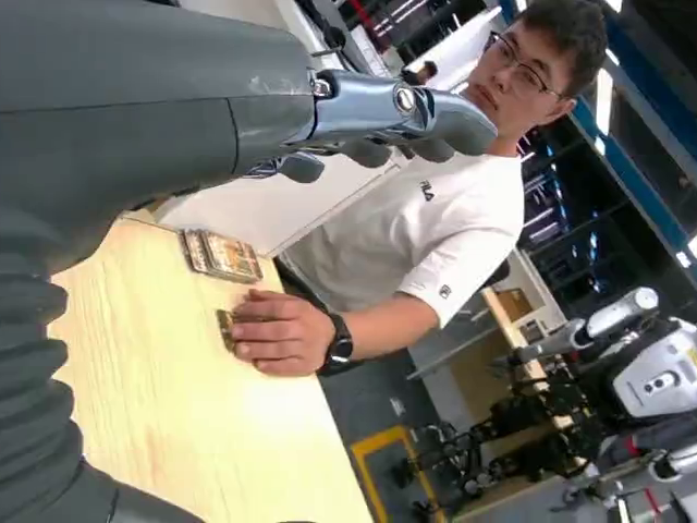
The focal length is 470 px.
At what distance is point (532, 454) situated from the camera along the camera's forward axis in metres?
1.99

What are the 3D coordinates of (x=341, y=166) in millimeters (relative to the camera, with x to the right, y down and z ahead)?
(-7, -114, 559)

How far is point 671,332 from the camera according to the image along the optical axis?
157.7 cm

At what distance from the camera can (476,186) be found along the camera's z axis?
84.5cm

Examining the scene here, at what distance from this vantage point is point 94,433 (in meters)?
0.34

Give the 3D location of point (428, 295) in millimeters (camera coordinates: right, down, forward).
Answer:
(137, 58, 786)

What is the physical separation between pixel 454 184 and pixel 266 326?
48.1 cm

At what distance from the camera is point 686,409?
1500 mm

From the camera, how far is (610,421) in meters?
1.76

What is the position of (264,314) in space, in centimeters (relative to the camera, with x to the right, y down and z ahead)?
(-9.5, 6.0, 54.0)

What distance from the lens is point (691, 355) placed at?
1522 mm

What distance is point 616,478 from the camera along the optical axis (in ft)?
5.75

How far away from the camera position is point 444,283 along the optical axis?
796mm
